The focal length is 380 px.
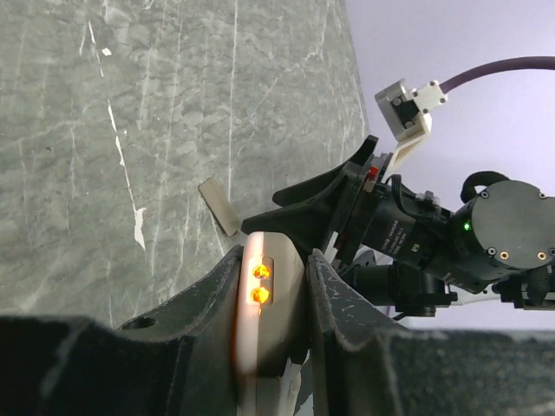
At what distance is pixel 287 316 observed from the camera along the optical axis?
10.5 centimetres

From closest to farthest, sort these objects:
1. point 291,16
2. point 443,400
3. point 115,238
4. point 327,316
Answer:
1. point 443,400
2. point 327,316
3. point 115,238
4. point 291,16

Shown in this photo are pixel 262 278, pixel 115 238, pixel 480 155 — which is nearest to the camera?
pixel 262 278

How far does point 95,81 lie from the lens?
0.277 m

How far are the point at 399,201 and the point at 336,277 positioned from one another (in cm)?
20.0

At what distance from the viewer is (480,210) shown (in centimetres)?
22.7

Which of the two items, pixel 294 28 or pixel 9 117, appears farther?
pixel 294 28

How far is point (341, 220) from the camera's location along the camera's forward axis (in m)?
0.278

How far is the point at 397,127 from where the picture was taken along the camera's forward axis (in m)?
0.274

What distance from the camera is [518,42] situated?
647 mm

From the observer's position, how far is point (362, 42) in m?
0.791

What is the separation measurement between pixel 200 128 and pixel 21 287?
0.655 ft

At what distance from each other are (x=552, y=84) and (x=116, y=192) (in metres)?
0.727

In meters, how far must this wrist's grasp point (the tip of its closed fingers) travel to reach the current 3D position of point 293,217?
0.157

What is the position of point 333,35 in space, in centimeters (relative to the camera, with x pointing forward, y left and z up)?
(68.1, -10.3, 31.7)

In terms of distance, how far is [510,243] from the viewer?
0.722 ft

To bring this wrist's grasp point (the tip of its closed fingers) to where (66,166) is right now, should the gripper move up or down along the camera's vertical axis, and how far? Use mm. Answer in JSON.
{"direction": "up", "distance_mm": 45}

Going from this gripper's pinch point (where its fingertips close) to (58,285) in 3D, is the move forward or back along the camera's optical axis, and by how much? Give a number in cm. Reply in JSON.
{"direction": "forward", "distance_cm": 8.8}

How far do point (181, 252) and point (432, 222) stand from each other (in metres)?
0.206

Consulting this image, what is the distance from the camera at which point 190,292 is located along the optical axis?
98 mm

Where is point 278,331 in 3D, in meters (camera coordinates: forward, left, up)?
(0.102, 0.000, -0.034)

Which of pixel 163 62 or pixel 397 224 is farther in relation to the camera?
pixel 163 62

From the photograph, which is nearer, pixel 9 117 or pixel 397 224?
pixel 9 117

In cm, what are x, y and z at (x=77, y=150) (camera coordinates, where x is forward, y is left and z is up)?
(25.9, 13.5, 3.9)

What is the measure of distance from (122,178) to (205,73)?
0.153 meters

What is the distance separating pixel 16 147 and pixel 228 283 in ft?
0.647

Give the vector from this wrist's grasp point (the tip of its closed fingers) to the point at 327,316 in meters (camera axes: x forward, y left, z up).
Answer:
(-0.067, -0.010, -0.006)
